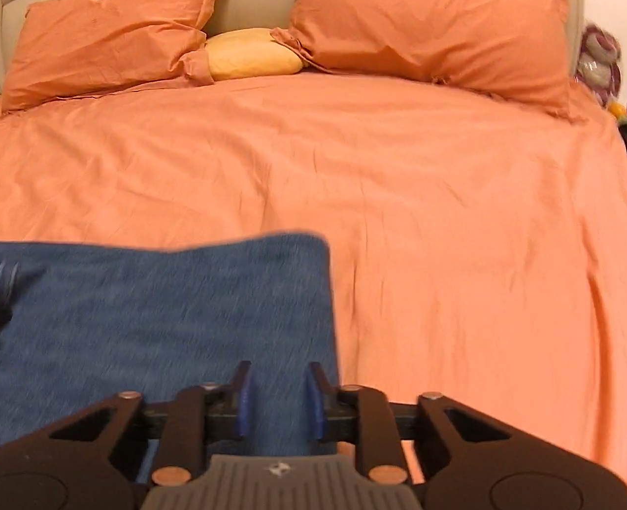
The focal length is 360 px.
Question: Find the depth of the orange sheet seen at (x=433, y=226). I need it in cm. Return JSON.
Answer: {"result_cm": 32.8}

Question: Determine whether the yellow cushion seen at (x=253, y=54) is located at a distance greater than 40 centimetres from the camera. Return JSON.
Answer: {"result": true}

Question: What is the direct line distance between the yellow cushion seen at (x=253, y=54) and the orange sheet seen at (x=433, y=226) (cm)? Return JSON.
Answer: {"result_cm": 57.1}

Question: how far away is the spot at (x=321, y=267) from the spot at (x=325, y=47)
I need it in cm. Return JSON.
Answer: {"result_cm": 59.8}

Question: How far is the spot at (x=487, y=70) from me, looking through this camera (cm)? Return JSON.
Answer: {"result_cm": 63.6}

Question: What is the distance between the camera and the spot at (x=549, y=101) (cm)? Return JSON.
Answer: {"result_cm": 65.8}

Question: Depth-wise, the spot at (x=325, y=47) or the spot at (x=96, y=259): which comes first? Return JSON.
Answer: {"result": "spot at (x=96, y=259)"}

